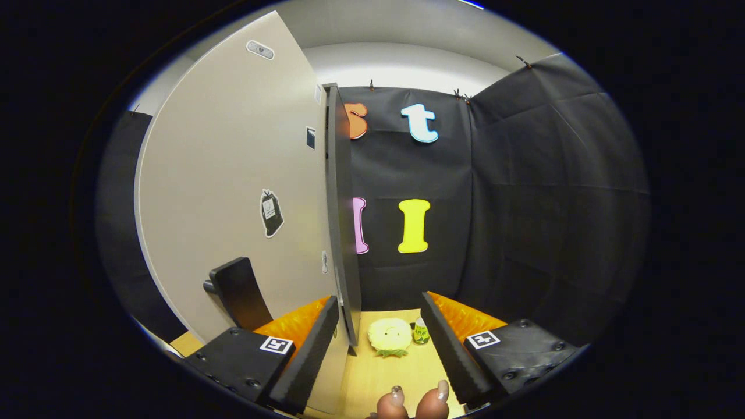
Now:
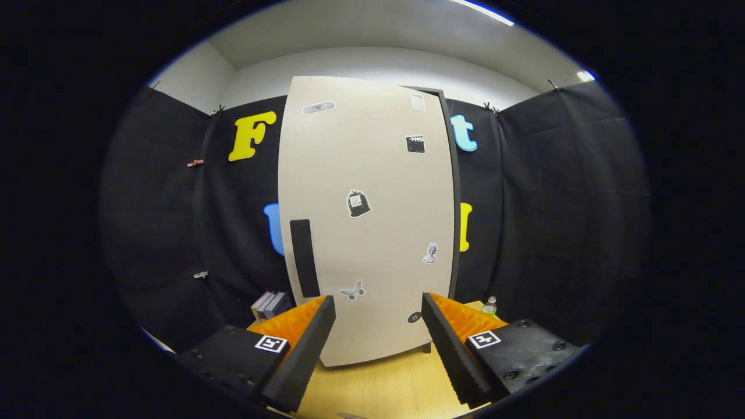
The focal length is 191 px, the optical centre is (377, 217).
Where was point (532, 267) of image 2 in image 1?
[503, 274]
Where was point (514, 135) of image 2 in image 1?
[485, 122]
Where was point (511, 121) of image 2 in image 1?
[482, 107]
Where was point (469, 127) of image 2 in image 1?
[429, 116]
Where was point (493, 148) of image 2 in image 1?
[462, 138]
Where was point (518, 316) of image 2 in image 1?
hidden
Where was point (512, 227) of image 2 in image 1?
[482, 227]
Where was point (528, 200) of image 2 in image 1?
[499, 196]
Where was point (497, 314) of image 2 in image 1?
hidden
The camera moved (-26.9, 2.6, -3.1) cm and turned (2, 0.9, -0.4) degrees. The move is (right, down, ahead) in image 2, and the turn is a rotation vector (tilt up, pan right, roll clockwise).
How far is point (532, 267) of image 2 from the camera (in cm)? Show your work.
Same point in image 1: (503, 274)
Lens distortion: too large to triangulate
Depth by eye ≈ 76.8 cm
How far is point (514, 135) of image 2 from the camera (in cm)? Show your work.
Same point in image 1: (485, 122)
Lens distortion: too large to triangulate
Depth by eye ≈ 84.0 cm
